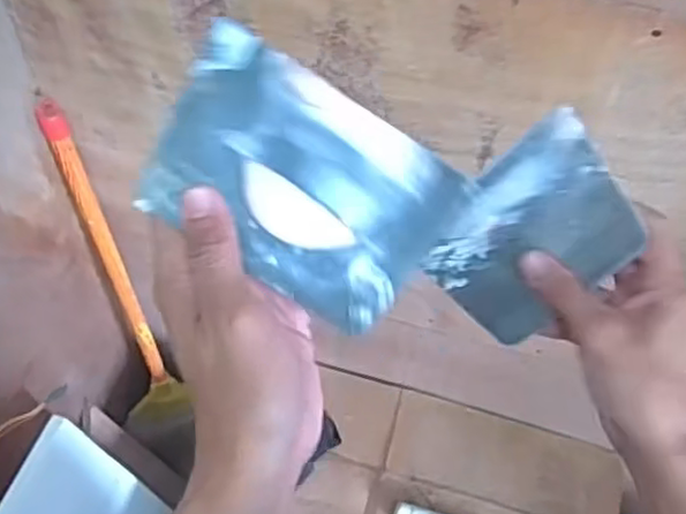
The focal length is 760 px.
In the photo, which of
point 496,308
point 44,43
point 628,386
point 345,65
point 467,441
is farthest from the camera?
point 467,441

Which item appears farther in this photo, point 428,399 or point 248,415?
point 428,399

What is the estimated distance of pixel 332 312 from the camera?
1.155 ft

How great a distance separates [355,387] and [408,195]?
928mm

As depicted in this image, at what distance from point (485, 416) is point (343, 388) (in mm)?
262

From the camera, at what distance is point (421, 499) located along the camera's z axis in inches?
46.64

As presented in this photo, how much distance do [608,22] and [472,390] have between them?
2.692 ft

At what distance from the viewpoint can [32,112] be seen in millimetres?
876

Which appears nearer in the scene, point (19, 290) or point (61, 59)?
point (61, 59)

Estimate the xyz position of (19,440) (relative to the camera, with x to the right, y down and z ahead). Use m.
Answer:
(-0.405, 0.230, 0.974)

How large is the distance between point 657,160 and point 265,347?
0.521m

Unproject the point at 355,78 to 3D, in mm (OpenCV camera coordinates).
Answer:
(12, -170, 725)

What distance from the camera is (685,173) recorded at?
701mm

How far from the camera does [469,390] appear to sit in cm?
130.1

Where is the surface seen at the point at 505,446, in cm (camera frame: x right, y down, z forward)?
(28.0, 32.7, 129.0)

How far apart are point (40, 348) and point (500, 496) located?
2.498 ft

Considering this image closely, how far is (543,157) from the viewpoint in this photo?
447mm

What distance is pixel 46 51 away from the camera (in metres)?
0.833

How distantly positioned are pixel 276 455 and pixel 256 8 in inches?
19.38

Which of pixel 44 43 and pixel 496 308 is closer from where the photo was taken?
pixel 496 308

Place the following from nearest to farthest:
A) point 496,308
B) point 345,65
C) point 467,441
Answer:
point 496,308
point 345,65
point 467,441

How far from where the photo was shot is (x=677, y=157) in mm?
688

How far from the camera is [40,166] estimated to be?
936 millimetres
